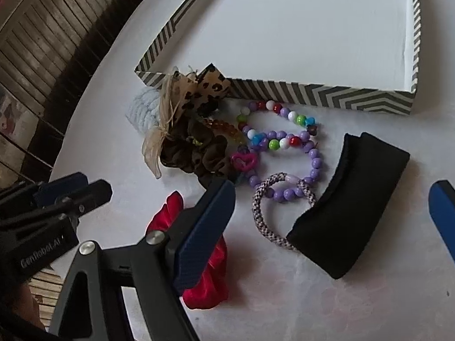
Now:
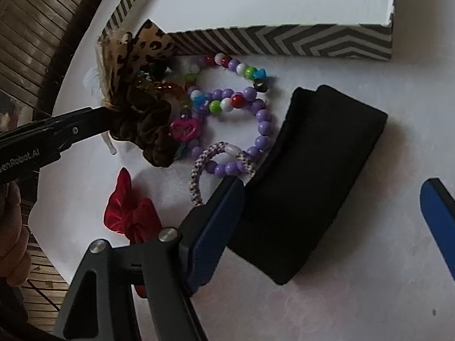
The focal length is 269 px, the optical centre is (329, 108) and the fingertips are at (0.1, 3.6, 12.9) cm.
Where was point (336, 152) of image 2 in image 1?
[379, 179]
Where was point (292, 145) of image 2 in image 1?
[347, 176]
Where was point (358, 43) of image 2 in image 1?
[389, 103]
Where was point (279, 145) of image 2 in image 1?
[339, 177]
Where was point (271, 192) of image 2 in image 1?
[332, 210]
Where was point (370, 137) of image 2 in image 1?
[398, 171]
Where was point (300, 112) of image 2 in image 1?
[352, 152]
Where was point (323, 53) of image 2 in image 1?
[359, 108]
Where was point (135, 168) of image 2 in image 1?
[184, 192]
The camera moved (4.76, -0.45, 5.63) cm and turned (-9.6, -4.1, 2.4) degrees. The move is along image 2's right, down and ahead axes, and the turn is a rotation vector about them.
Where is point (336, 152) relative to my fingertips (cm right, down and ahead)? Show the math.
Same point in image 1: (379, 179)
Lens distortion: small
With the camera's turn undone = (379, 179) rotated by (9.6, 4.1, -2.4) degrees = (399, 131)
Disparity in x = 399 - 336 = 63 px
Pixels from centre = 399 - 329 = 70 px
Depth = (focal length · move right - pixels from centre · move ahead) / disparity = (269 · 4.76 - 70 · 5.63) / 63 = (1280.44 - 394.1) / 63 = 886.34 / 63 = 14.1 cm
Right of the camera = (x - centre x) · depth / focal length = (336 - 329) · 14.1 / 269 = 0.4 cm
Down from the camera = (y - centre y) · depth / focal length = (152 - 108) · 14.1 / 269 = 2.3 cm
From the fingertips = (right, down, depth) - fingertips = (0.4, 2.3, 14.1) - (0.1, 3.6, 12.9) = (0.3, -1.3, 1.2) cm
Would closing now pinch that exact spot? maybe
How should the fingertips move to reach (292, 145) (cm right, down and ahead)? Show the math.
Same point in image 1: (347, 176)
Lens distortion: small
With the camera's turn undone = (347, 176) rotated by (9.6, 4.1, -2.4) degrees = (368, 129)
Disparity in x = 368 - 292 = 76 px
Pixels from centre = 368 - 329 = 39 px
Depth = (focal length · move right - pixels from centre · move ahead) / disparity = (269 · 4.76 - 39 · 5.63) / 76 = (1280.44 - 219.57) / 76 = 1060.87 / 76 = 14.0 cm
Right of the camera = (x - centre x) · depth / focal length = (292 - 329) · 14.0 / 269 = -1.9 cm
Down from the camera = (y - centre y) · depth / focal length = (145 - 108) · 14.0 / 269 = 1.9 cm
From the fingertips = (right, down, depth) - fingertips = (-1.9, 1.9, 14.0) - (0.1, 3.6, 12.9) = (-2.0, -1.7, 1.1) cm
Would closing now pinch that exact spot? maybe
